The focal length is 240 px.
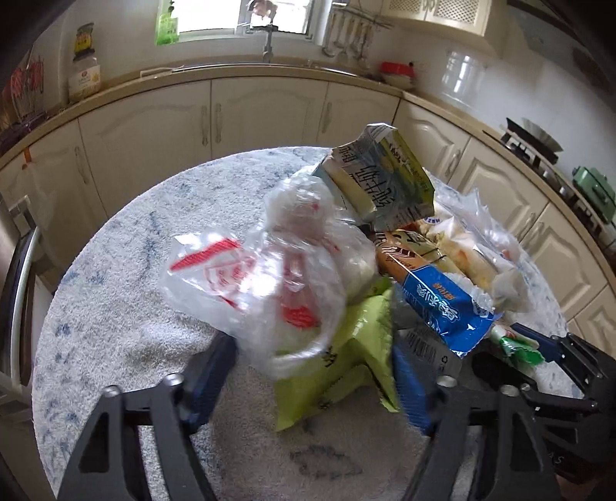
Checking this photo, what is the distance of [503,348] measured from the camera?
11.4 centimetres

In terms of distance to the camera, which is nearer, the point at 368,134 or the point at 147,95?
the point at 368,134

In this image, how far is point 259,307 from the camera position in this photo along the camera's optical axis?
0.09 meters

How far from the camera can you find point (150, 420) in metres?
0.06

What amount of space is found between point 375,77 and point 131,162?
5.076 ft

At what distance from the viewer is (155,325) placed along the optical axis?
0.392 feet

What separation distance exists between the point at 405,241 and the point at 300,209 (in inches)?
3.35

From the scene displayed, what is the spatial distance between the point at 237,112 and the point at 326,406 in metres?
0.82

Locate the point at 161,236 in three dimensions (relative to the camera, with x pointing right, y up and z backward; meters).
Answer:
(-0.116, 0.027, -0.164)

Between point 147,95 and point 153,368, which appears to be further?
point 147,95

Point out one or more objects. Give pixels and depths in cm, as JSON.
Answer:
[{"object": "lime-green wrapper", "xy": [343, 362], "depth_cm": 10.0}, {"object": "torn milk carton", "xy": [381, 177], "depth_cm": 16.2}]

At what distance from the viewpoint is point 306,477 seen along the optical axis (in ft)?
0.28

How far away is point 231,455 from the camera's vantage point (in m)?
0.09

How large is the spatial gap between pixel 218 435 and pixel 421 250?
0.17 m

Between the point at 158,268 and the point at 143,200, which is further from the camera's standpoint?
the point at 143,200

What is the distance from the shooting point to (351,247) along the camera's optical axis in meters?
0.12

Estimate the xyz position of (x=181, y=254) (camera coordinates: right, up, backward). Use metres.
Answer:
(-0.061, 0.008, -0.104)

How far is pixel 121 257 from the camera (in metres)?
0.14
